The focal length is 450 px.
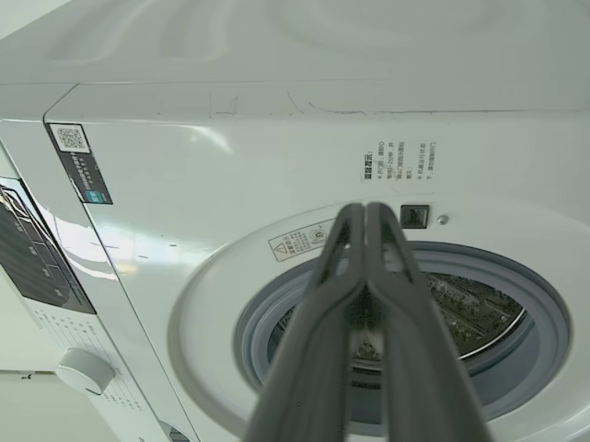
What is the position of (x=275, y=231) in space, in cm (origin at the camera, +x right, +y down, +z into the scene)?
(-1.5, 0.7, 36.9)

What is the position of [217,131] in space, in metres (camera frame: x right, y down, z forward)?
(-0.049, -0.058, 0.294)

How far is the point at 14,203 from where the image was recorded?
37.0cm

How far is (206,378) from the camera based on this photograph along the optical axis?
1.735ft

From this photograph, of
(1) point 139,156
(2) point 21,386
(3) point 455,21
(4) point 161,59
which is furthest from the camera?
(2) point 21,386

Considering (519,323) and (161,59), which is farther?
(519,323)

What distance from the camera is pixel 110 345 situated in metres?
0.482

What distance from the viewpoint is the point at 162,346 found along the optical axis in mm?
468

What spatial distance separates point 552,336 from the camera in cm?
42.7

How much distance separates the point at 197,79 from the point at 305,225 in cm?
13.4

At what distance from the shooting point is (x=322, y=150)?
293mm

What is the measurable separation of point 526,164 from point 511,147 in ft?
0.062

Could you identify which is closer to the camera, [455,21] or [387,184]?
[387,184]

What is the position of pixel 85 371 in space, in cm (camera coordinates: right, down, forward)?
(-21.2, 15.2, 50.3)

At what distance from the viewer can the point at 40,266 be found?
1.376 ft

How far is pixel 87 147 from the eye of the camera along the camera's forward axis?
318mm

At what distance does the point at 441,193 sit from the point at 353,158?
0.067 metres

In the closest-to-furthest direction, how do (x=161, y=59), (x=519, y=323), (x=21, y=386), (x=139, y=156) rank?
1. (x=139, y=156)
2. (x=161, y=59)
3. (x=519, y=323)
4. (x=21, y=386)

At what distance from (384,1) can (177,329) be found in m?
0.402

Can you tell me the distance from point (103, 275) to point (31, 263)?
0.066m

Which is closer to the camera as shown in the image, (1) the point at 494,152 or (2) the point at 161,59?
(1) the point at 494,152

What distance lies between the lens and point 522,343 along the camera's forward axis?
20.48 inches

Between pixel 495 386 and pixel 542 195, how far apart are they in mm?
338
